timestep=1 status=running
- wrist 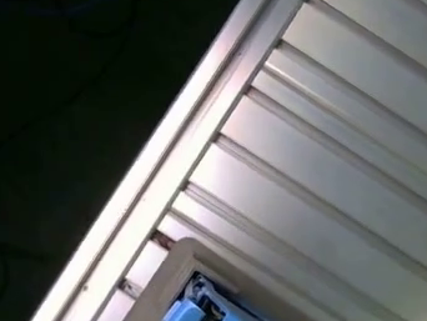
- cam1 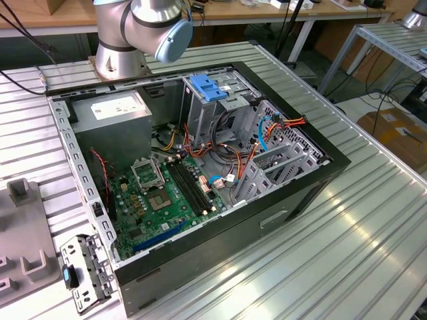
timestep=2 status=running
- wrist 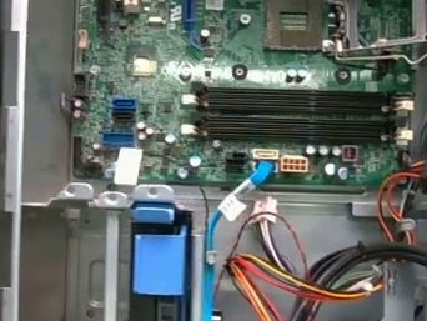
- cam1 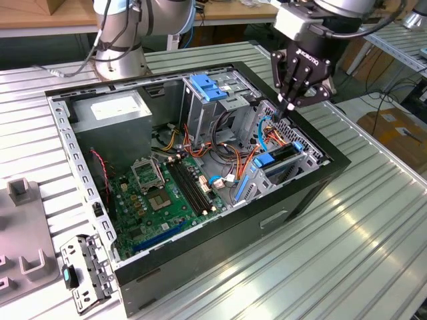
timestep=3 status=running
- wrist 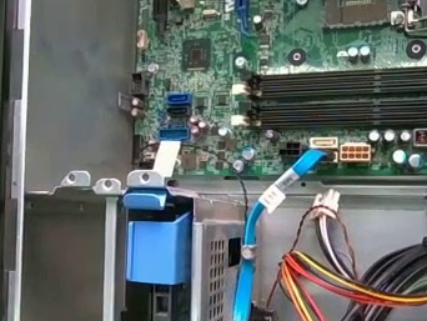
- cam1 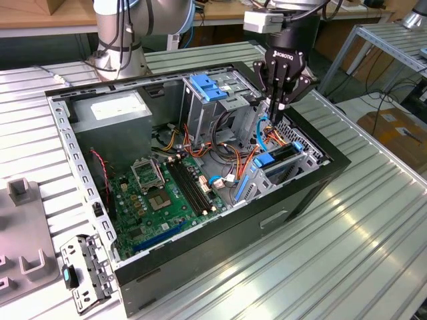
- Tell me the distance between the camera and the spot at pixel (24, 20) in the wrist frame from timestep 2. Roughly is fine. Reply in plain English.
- Estimated at 0.22 m.
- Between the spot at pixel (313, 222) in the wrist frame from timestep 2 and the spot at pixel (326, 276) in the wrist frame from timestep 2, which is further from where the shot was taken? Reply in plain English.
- the spot at pixel (313, 222) in the wrist frame from timestep 2
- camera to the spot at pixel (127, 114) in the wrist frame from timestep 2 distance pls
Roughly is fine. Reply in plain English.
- 0.36 m, roughly.
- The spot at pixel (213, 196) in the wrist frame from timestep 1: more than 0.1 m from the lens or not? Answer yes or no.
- Yes.
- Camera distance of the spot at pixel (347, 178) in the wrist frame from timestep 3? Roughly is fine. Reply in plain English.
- The spot at pixel (347, 178) in the wrist frame from timestep 3 sits about 0.33 m away.
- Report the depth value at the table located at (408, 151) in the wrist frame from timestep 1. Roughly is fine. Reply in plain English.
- About 0.35 m.
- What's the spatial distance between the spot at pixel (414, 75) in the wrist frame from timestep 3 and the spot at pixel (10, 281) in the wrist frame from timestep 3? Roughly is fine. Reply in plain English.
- Around 0.26 m, point to point.
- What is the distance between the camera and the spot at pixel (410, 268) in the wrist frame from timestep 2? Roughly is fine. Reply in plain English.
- About 0.31 m.
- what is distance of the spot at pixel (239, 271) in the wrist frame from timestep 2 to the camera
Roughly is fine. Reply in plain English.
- Close to 0.32 m.
